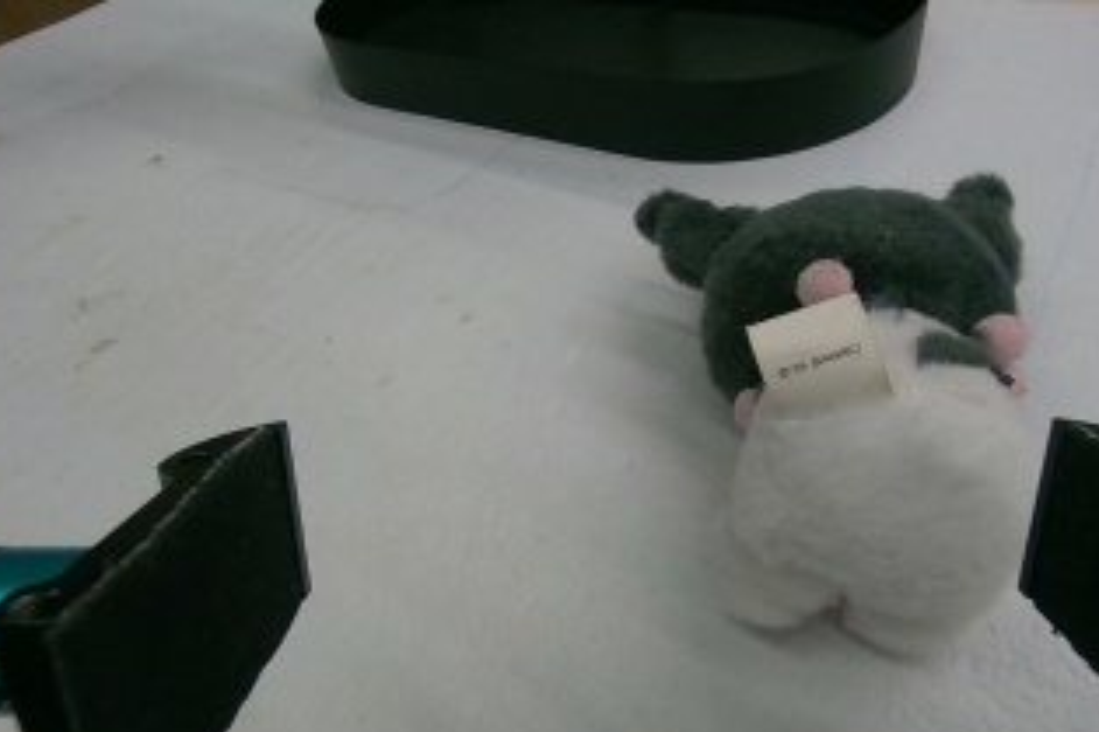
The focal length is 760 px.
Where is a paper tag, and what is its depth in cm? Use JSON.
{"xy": [813, 348], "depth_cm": 11.6}
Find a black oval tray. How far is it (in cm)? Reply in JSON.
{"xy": [442, 61], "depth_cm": 31.1}
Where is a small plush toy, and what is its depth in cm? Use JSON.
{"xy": [873, 523], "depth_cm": 11.3}
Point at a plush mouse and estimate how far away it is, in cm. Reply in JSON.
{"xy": [929, 250], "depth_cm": 14.5}
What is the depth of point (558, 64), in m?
0.359
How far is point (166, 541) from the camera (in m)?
0.066
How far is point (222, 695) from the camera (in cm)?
7.4
